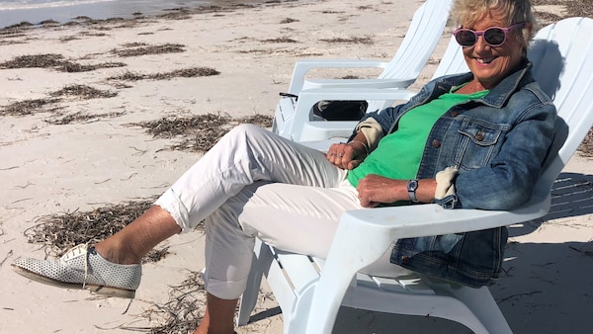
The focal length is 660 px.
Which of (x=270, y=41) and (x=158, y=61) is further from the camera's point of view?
(x=270, y=41)

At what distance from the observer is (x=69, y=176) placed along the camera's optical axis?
161 inches

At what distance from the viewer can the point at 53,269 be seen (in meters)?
2.03

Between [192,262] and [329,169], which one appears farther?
[192,262]

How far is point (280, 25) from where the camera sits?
1169 centimetres

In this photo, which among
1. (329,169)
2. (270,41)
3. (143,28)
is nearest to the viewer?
(329,169)

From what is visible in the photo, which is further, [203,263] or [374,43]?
[374,43]

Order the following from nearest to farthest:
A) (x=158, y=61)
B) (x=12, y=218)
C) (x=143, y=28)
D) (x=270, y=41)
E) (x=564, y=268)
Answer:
(x=564, y=268) → (x=12, y=218) → (x=158, y=61) → (x=270, y=41) → (x=143, y=28)

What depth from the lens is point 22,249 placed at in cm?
316

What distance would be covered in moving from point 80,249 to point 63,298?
2.70 feet

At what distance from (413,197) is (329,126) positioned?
5.60ft

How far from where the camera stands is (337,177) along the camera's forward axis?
7.82 ft

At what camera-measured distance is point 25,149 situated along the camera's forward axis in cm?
466

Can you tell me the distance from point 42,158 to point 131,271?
8.88 ft

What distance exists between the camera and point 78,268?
2.01 meters

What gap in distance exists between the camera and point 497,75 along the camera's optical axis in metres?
2.20

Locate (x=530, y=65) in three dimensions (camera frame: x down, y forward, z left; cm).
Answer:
(-34, 219, -79)

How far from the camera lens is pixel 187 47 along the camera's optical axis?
360 inches

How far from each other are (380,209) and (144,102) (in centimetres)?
450

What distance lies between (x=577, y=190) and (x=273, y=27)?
27.5 ft

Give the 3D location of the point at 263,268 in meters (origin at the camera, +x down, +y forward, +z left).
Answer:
(0.35, 2.29, 0.11)

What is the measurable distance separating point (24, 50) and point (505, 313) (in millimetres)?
8566

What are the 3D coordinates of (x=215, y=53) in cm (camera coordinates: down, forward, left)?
(-147, 857, 104)
